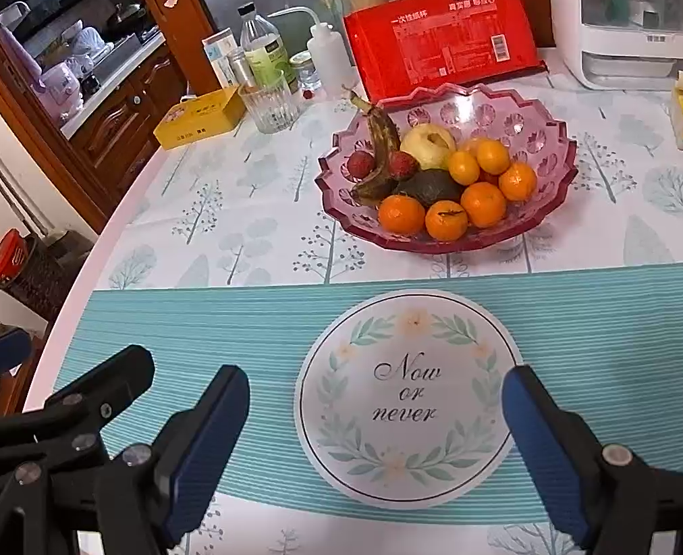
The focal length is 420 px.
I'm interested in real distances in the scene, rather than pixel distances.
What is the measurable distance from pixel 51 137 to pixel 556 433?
1538 mm

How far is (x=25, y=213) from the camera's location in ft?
4.18

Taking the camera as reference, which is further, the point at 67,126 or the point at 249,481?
the point at 67,126

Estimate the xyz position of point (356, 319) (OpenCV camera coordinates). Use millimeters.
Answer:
(14, 42, 404)

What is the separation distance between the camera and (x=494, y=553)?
0.796ft

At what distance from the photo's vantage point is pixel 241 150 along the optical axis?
0.67 m

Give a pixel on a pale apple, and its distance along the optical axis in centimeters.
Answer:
(428, 146), 42.9 centimeters

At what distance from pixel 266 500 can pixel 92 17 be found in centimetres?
250.0

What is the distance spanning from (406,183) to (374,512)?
31.9 cm

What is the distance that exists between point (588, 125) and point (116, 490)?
0.60 metres

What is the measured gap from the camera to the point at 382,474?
30.9 centimetres

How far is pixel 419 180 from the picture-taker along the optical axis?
1.340 ft

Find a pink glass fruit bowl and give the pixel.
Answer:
[550,154]

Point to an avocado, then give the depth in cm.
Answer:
[432, 186], 39.9 cm

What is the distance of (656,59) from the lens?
0.41 metres

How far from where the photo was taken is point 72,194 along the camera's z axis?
1249mm

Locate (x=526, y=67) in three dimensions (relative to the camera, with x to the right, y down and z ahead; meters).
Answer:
(0.305, -0.351, 0.576)

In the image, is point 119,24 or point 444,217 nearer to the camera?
point 444,217

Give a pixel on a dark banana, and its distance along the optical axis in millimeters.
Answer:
(383, 147), 460 millimeters

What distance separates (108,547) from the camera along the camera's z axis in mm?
54
